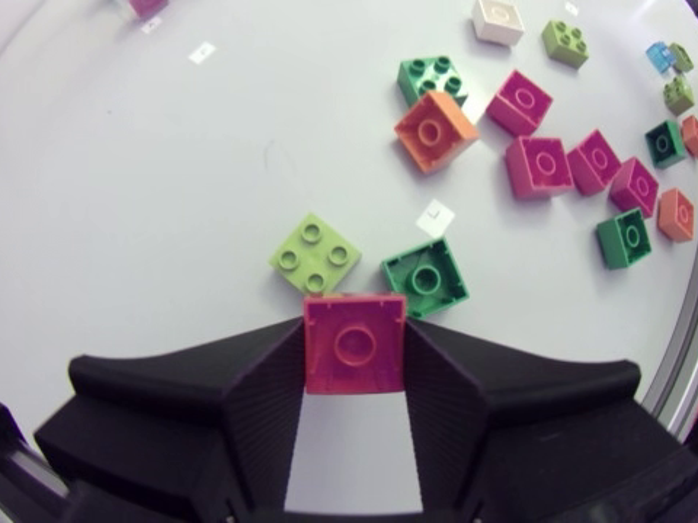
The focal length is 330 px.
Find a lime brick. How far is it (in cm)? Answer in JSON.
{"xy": [314, 253], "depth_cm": 15.0}
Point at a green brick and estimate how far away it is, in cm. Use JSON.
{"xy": [428, 276], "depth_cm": 15.3}
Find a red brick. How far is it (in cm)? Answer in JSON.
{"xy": [355, 345], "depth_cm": 10.0}
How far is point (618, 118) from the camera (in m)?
0.192
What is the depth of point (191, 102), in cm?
18.6
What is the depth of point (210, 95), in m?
0.187
